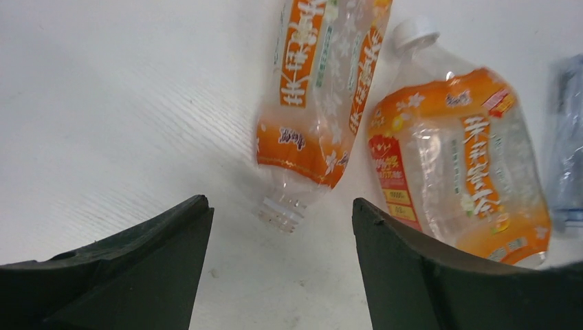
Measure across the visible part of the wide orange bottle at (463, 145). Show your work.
True size ≈ 11.1 cm
Endpoints: (373, 168), (526, 130)
Apparent size = √((526 − 373)² + (168 − 130)²) = 158 px
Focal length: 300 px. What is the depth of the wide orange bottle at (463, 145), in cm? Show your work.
Distance from the camera = focal length × true size / apparent size = 300 × 11.1 / 158 = 21.1 cm
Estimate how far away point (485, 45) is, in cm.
27.6
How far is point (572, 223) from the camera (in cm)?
28.0
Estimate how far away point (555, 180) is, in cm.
29.0
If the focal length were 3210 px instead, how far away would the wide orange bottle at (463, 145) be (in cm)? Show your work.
Distance from the camera = focal length × true size / apparent size = 3210 × 11.1 / 158 = 225.5 cm
